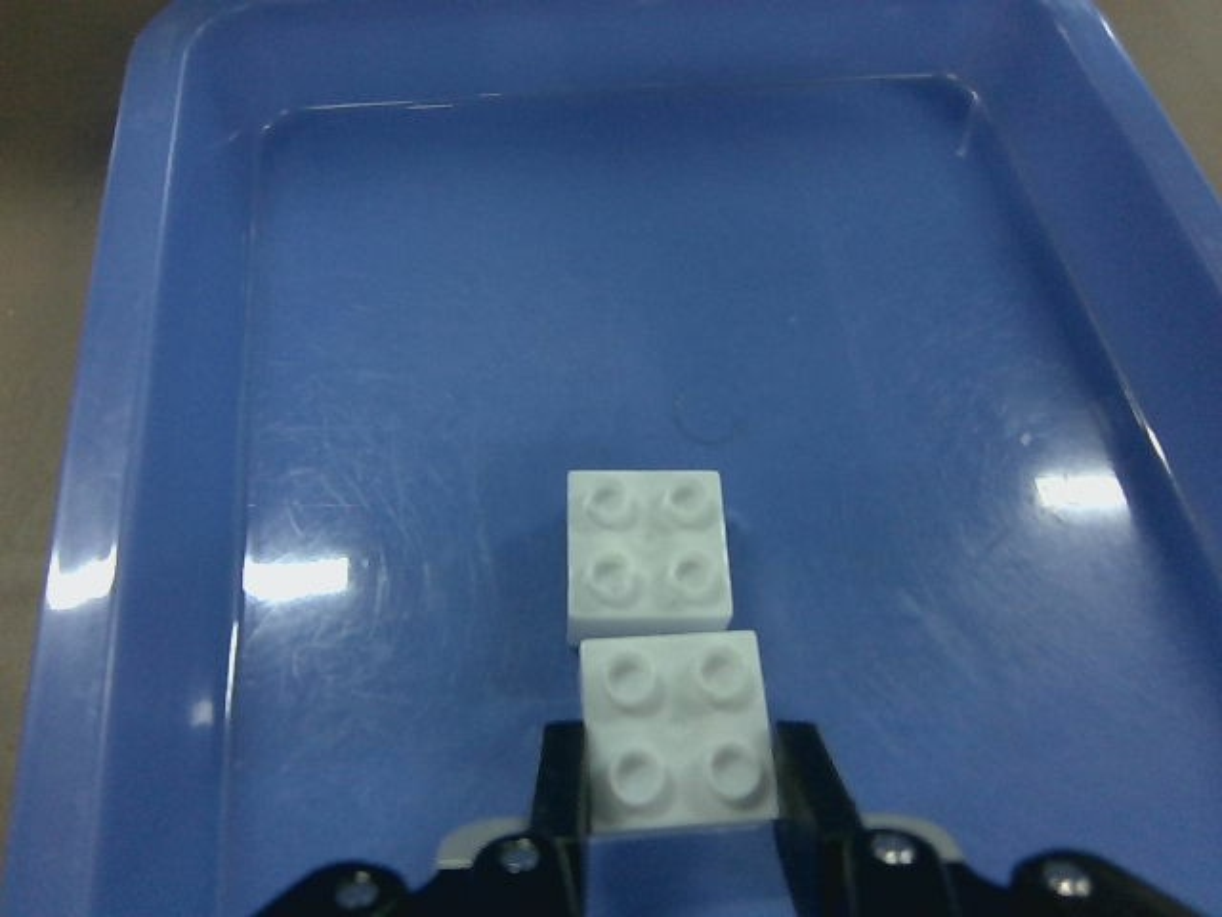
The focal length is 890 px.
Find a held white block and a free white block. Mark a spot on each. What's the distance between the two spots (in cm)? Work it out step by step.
Held white block: pixel (676, 738), depth ≈ 15.1 cm
Free white block: pixel (650, 553), depth ≈ 17.8 cm
Gap across the image ≈ 2.9 cm
Depth gap = 17.8 − 15.1 = 2.7 cm
Distance = √(gap across the image² + depth gap²) = √(2.9² + 2.7²) = 4.0 cm
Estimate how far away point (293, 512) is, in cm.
19.9
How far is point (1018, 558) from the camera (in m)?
0.203
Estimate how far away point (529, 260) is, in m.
0.237
